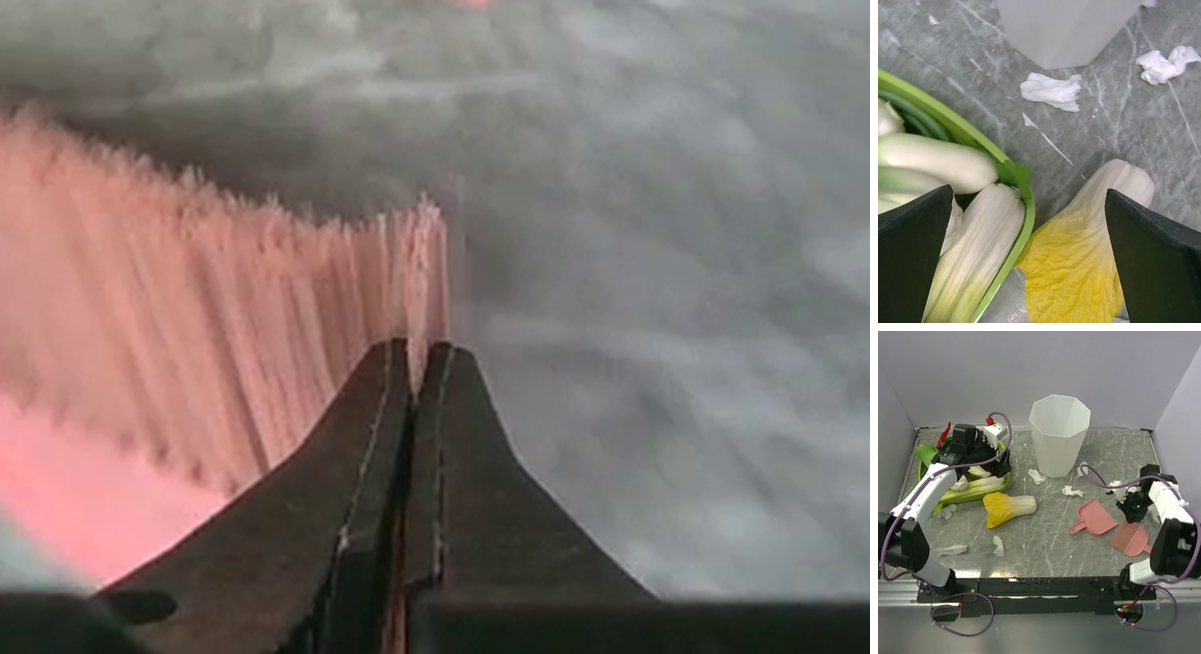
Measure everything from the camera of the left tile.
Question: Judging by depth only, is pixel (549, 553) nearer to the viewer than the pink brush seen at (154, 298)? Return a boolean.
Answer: True

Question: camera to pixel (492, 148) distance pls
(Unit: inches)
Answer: That's 7.5 in.

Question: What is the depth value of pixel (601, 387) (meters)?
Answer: I'd estimate 0.222 m.

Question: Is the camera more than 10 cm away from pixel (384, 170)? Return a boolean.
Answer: True

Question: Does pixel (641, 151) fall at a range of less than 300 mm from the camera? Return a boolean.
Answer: True

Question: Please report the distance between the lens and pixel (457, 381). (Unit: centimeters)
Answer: Somewhere near 13.6 cm.

